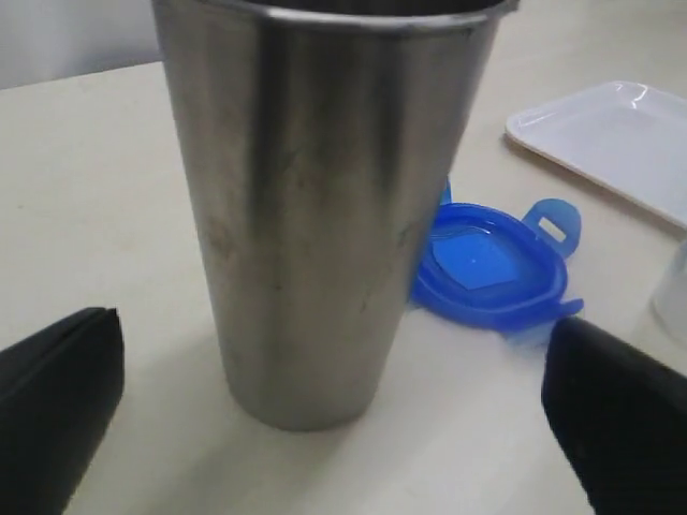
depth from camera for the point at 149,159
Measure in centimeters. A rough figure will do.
31 centimeters

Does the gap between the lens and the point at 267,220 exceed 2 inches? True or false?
true

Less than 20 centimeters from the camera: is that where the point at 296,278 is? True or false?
true

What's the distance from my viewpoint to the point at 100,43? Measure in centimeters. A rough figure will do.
41 centimeters

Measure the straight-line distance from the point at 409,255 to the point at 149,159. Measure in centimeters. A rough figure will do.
22 centimeters

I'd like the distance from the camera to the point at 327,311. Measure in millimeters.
141 millimeters

